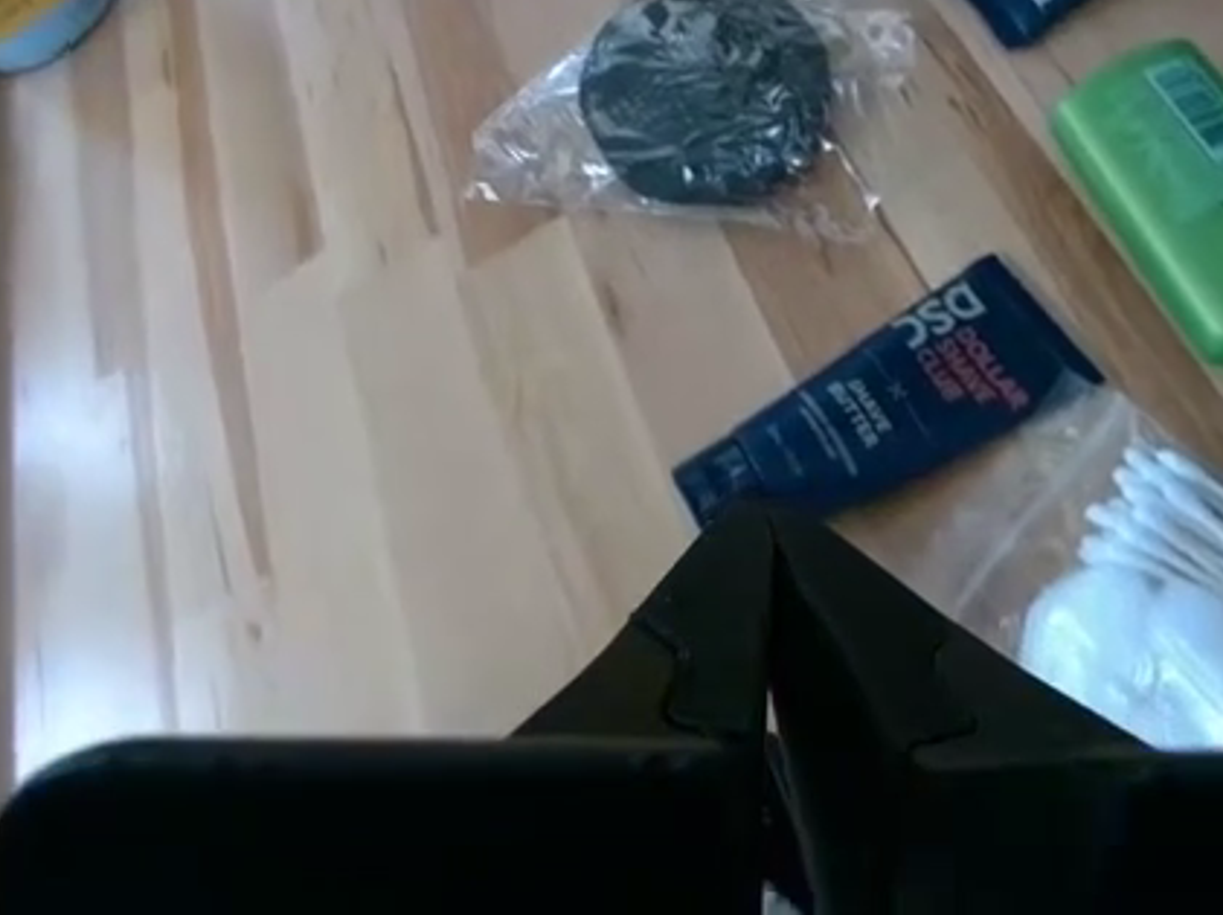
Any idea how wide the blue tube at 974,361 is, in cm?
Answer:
3.4 centimeters
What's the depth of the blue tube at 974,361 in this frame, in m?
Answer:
0.231 meters
